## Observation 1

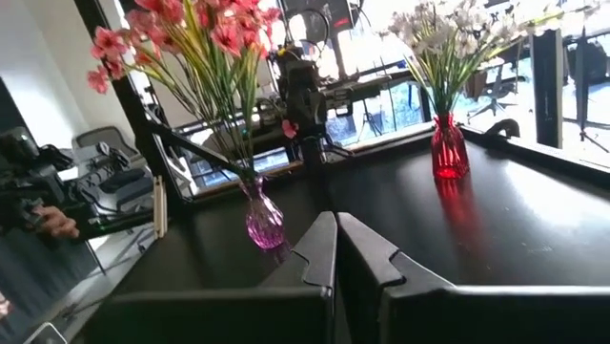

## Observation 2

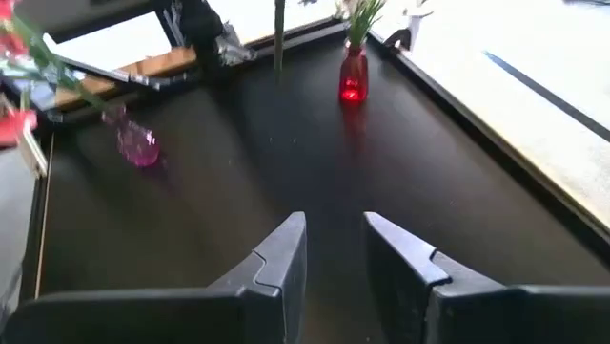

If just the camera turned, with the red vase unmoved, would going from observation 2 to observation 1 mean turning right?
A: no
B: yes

A: no

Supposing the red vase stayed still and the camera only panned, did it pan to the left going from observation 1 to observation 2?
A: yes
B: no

B: no

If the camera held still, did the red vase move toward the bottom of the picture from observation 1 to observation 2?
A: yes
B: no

B: no

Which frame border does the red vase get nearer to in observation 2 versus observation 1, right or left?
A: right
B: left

B: left

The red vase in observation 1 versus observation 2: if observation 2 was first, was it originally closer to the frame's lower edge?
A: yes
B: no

B: no

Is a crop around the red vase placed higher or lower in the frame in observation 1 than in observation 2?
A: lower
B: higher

A: lower

